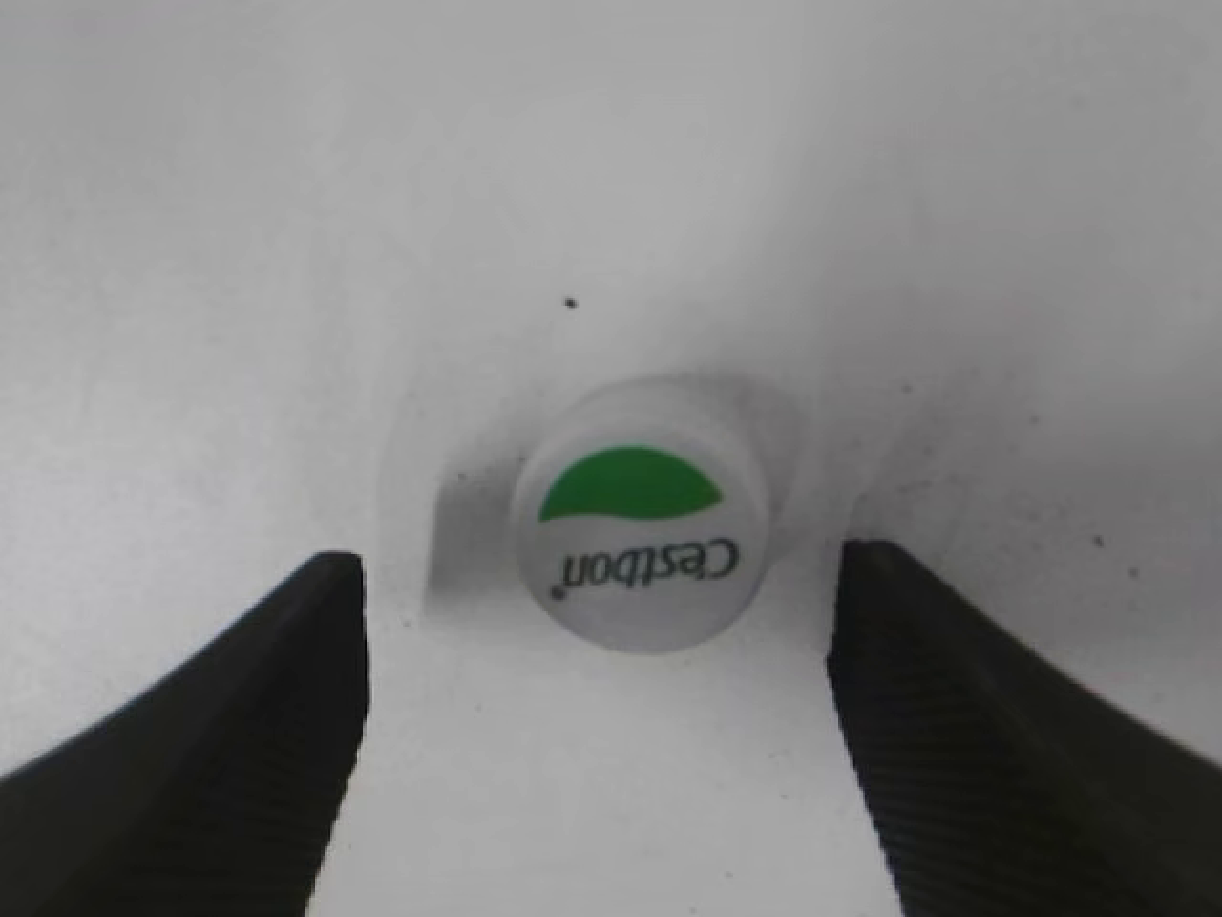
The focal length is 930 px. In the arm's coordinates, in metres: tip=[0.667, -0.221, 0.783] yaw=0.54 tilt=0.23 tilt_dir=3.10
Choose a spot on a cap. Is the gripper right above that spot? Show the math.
Cap: pixel (644, 512)
Where the gripper would land: (606, 620)
Error right in the picture ≈ 0.005 m
Error up in the picture ≈ 0.018 m
Picture right, in the arm's axes = (cos(yaw), sin(yaw)) = (cos(0.54), sin(0.54)) = (0.858, 0.514)
Picture up, in the arm's axes = (-sin(yaw), cos(yaw)) = (-0.514, 0.858)
Move = error right × picture right + error up × picture up = 0.005 × (0.858, 0.514) + 0.018 × (-0.514, 0.858) = (-0.005, 0.018) m
Target = tip + move = (0.667, -0.221) + (-0.005, 0.018) = (0.662, -0.203) m
Length of the move = √((-0.005)² + 0.018²) = 0.019 m
Lined up (within 0.02 m)? 0.019 < 0.02, so yes
